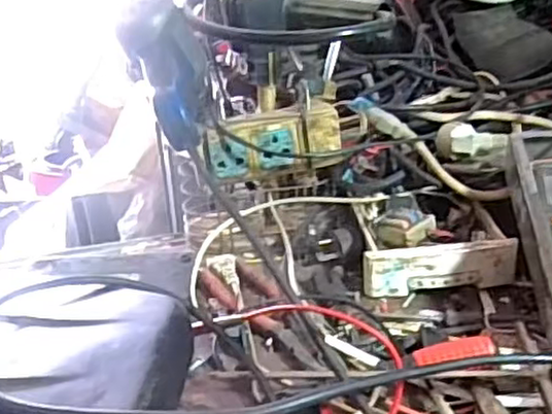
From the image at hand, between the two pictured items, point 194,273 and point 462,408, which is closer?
point 462,408

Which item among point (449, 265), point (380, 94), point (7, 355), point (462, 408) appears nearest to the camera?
point (7, 355)

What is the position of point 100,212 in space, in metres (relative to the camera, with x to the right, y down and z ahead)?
(-0.483, 0.016, 1.972)

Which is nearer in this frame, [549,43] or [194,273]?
[194,273]

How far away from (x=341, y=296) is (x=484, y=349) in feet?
0.497

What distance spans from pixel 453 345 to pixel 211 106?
0.292 metres

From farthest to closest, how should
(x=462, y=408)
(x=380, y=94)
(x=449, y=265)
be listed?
(x=380, y=94), (x=449, y=265), (x=462, y=408)

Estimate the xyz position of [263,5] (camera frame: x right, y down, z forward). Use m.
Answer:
(-0.011, -0.174, 0.624)

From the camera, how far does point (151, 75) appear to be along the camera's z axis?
1.843 ft

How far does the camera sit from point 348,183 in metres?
0.730

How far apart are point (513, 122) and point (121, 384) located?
21.46 inches

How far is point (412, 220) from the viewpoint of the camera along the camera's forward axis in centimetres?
64.4

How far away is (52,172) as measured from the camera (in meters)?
2.432

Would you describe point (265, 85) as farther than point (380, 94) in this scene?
No

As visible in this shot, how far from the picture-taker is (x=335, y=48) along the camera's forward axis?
717mm

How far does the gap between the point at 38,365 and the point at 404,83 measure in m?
0.578

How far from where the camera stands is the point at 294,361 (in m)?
0.557

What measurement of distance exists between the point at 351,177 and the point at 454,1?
0.414m

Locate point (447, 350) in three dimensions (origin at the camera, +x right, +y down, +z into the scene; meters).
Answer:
(0.122, 0.102, 0.515)

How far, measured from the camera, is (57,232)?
2020 millimetres

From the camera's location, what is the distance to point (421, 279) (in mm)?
628

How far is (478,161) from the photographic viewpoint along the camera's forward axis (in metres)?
0.684

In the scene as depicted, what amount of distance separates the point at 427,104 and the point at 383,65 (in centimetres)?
9.5
